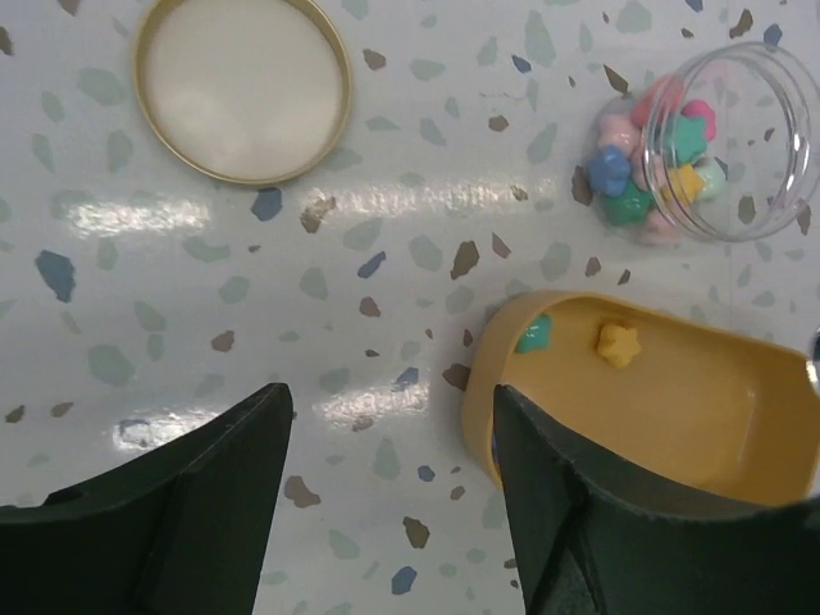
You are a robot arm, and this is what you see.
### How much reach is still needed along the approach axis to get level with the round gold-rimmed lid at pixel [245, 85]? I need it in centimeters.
13.3 cm

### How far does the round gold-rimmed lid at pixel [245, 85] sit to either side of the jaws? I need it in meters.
0.065 m to the left

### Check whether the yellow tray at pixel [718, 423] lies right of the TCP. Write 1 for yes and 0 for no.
1

